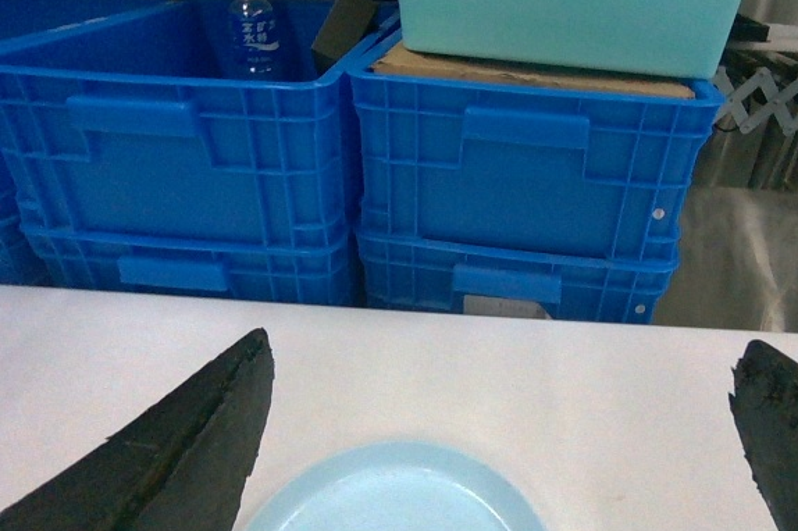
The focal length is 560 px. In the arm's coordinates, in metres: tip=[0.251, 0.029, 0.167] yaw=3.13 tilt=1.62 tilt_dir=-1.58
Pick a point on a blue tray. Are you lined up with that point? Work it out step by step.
Blue tray: at (392, 498)
Spot straight below the gripper: below the picture
Gap right in the picture ~ -0.043 m
Gap up in the picture ~ 0.155 m
Picture right, in the arm's axes = (cos(yaw), sin(yaw)) = (cos(3.13), sin(3.13)) = (-1.000, 0.012)
Picture up, in the arm's axes = (-sin(yaw), cos(yaw)) = (-0.012, -1.000)
Move = gap right * picture right + gap up * picture up = -0.043 * (-1.000, 0.012) + 0.155 * (-0.012, -1.000) = (0.041, -0.156) m
Goal = tip + move = (0.251, 0.029) + (0.041, -0.156) = (0.292, -0.127) m
Length of the move = sqrt(0.041**2 + (-0.156)**2) = 0.161 m
Lined up (within 0.02 m)? 0.161 >= 0.02, so no
